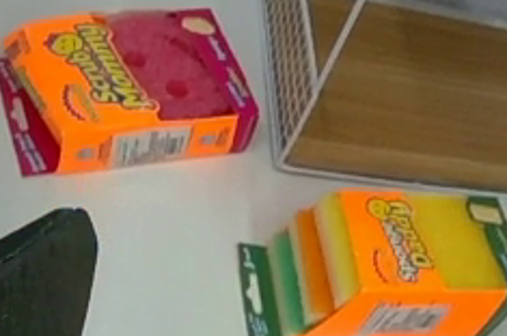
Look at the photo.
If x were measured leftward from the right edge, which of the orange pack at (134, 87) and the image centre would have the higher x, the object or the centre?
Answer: The object
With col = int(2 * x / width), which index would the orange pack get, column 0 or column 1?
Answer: Column 0
